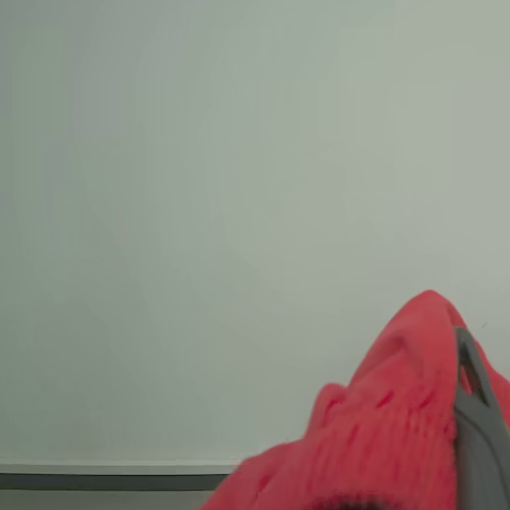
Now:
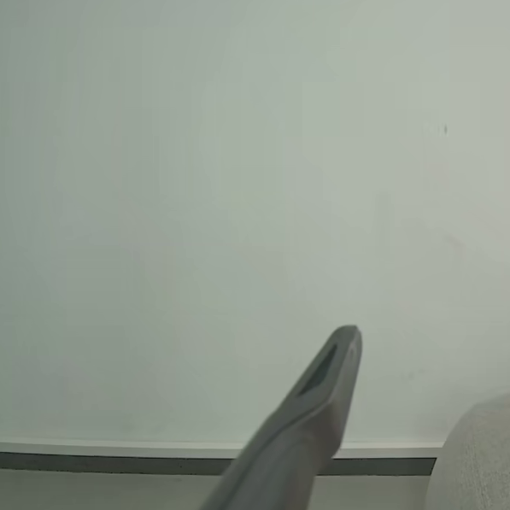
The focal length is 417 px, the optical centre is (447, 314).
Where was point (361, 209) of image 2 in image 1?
[325, 254]
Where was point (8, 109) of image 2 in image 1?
[15, 168]
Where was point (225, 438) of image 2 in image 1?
[202, 459]
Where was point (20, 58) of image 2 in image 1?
[26, 126]
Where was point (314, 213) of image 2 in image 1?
[283, 257]
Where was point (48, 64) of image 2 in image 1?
[51, 131]
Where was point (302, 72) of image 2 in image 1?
[273, 140]
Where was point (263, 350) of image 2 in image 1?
[237, 378]
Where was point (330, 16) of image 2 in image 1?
[296, 96]
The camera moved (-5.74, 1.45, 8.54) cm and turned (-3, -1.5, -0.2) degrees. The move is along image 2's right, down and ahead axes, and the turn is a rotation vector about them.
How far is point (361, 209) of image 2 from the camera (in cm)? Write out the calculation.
Same point in image 1: (325, 254)
Lens distortion: small
Without the rotation = (325, 254) rotated by (3, 1.5, 0.2) degrees = (336, 232)
Disparity in x = 336 - 361 = -25 px
Pixels from centre = 336 - 447 = -111 px
Depth = (focal length * move right - pixels from centre * move ahead) / disparity = (417 * (-5.74) - (-111) * 8.54) / (-25) = (-2393.58 - (-947.94)) / (-25) = -1445.64 / (-25) = 57.8 cm
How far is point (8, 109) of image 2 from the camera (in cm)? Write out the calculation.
Same point in image 1: (15, 168)
Lens distortion: too large to triangulate
Depth by eye ≈ 49.5 cm
